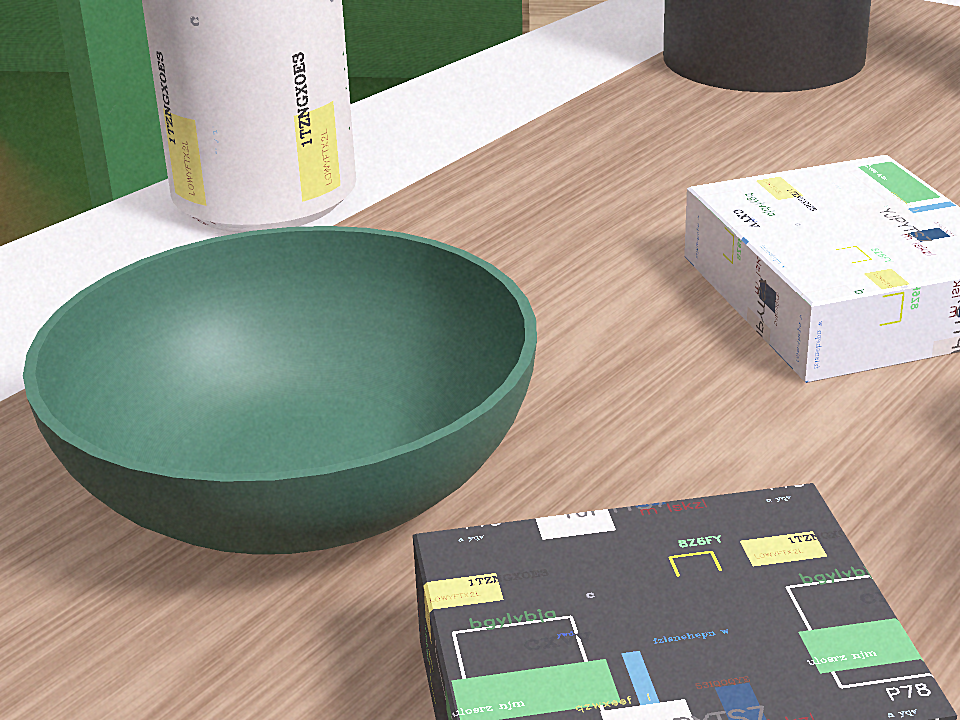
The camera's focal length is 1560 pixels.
> How far from the camera would you say the bowl located at 283,384 is? Answer in cm.
44.5 cm.
> Give the 3D distance separating the surface at 434,592 and the bowl located at 283,384. Answer in cm.
13.8 cm.
> How far away does the box located at 834,263 sit from the point where this was shot? Answer in cm.
45.6 cm.
> Tell me the distance between the surface at 101,99 and the box located at 834,263. Answer in cm.
142.8 cm.
> Find the depth of the surface at 248,185. Answer in cm.
53.4 cm.
